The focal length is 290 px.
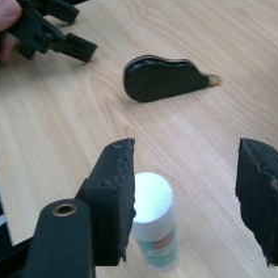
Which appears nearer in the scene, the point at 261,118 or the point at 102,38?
the point at 261,118

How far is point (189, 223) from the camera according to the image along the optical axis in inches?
8.43

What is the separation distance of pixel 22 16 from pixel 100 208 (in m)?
0.28

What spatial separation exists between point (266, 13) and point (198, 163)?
0.25 m

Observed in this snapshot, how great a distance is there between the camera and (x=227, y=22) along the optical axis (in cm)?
36.5

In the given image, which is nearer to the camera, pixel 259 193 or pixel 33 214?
pixel 259 193

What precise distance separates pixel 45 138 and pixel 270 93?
0.23 m

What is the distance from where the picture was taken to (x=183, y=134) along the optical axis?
266mm

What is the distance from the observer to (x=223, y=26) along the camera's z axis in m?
0.36

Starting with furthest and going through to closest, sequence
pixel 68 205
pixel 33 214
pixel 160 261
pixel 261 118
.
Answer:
pixel 261 118, pixel 33 214, pixel 160 261, pixel 68 205

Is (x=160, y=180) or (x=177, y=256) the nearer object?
(x=160, y=180)

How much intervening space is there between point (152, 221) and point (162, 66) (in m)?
0.18

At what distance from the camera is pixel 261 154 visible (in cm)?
8.7

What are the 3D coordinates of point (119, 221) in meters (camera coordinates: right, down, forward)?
(-0.005, 0.022, 0.075)

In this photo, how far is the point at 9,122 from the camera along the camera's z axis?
311 millimetres

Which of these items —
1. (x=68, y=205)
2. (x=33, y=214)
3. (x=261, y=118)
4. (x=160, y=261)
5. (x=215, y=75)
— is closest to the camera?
(x=68, y=205)

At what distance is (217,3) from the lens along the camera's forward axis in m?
0.40

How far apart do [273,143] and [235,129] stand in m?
0.04

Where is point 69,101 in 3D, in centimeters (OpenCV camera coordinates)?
(-7.4, -4.0, 31.6)

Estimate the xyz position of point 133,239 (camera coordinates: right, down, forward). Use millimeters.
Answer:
(-4, 75, 211)

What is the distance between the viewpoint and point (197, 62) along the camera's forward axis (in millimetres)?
325

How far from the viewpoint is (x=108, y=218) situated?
7.4 centimetres

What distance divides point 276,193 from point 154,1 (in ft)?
1.35
